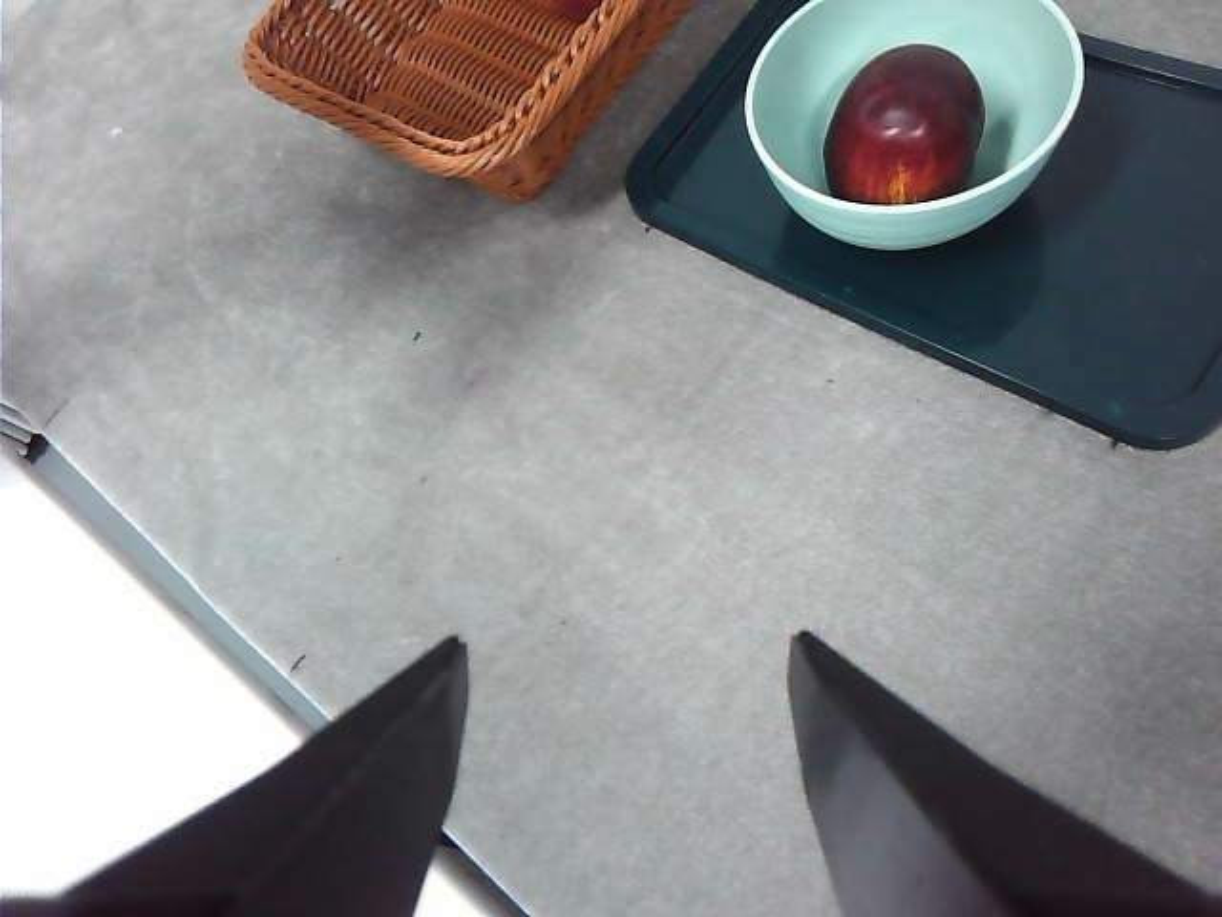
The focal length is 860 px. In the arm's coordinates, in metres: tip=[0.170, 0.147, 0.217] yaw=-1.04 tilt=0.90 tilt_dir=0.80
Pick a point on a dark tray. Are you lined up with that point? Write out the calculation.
Dark tray: pixel (1079, 304)
Spot straight below the gripper: (808, 806)
Gap right in the picture: about 0.119 m
Gap up in the picture: about 0.174 m
Picture right, in the arm's axes = (cos(yaw), sin(yaw)) = (cos(-1.04), sin(-1.04)) = (0.506, -0.862)
Picture up, in the arm's axes = (-sin(yaw), cos(yaw)) = (0.862, 0.506)
Move = gap right * picture right + gap up * picture up = 0.119 * (0.506, -0.862) + 0.174 * (0.862, 0.506) = (0.210, -0.015) m
Target = tip + move = (0.170, 0.147) + (0.210, -0.015) = (0.380, 0.132) m
Distance to move = sqrt(0.210^2 + (-0.015)^2) = 0.211 m
Lined up (within 0.02 m)? 0.211 >= 0.02, so no
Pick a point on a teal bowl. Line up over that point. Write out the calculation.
Teal bowl: pixel (1020, 46)
Spot straight below the gripper: (808, 806)
Gap right in the picture: about 0.112 m
Gap up in the picture: about 0.261 m
Picture right, in the arm's axes = (cos(yaw), sin(yaw)) = (cos(-1.04), sin(-1.04)) = (0.506, -0.862)
Picture up, in the arm's axes = (-sin(yaw), cos(yaw)) = (0.862, 0.506)
Move = gap right * picture right + gap up * picture up = 0.112 * (0.506, -0.862) + 0.261 * (0.862, 0.506) = (0.282, 0.036) m
Target = tip + move = (0.170, 0.147) + (0.282, 0.036) = (0.452, 0.183) m
Distance to move = sqrt(0.282^2 + 0.036^2) = 0.284 m
Lined up before moving (within 0.02 m)? 0.284 >= 0.02, so no
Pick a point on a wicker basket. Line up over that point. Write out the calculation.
Wicker basket: pixel (482, 90)
Spot straight below the gripper: (808, 806)
Gap right in the picture: about -0.136 m
Gap up in the picture: about 0.358 m
Picture right, in the arm's axes = (cos(yaw), sin(yaw)) = (cos(-1.04), sin(-1.04)) = (0.506, -0.862)
Picture up, in the arm's axes = (-sin(yaw), cos(yaw)) = (0.862, 0.506)
Move = gap right * picture right + gap up * picture up = -0.136 * (0.506, -0.862) + 0.358 * (0.862, 0.506) = (0.240, 0.298) m
Target = tip + move = (0.170, 0.147) + (0.240, 0.298) = (0.410, 0.445) m
Distance to move = sqrt(0.240^2 + 0.298^2) = 0.383 m
Lined up before moving (within 0.02 m)? 0.383 >= 0.02, so no
